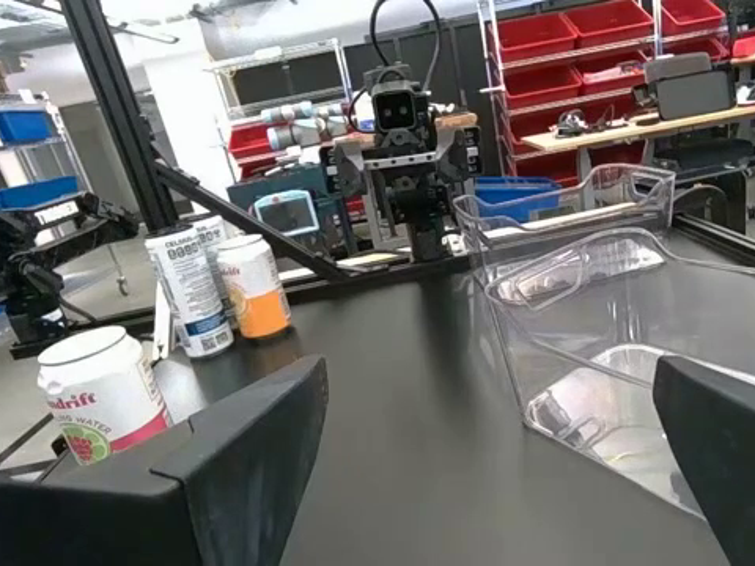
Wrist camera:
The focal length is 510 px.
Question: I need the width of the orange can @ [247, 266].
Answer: 5.8 centimetres

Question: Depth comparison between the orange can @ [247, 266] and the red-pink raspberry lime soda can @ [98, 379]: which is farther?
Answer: the orange can

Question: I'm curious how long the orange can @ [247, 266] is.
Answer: 12.4 centimetres

